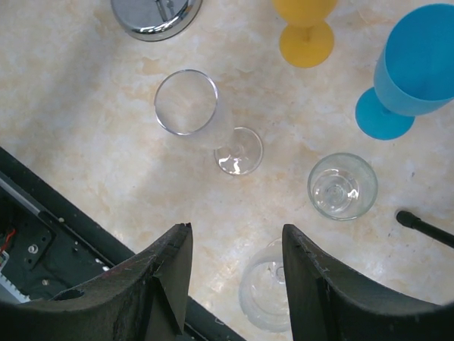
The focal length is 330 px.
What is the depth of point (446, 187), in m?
0.409
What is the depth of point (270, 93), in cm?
46.1
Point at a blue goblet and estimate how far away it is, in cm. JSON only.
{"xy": [436, 53], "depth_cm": 31.1}
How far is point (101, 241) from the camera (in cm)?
49.7
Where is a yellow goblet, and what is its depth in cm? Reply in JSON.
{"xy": [306, 41], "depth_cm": 45.2}
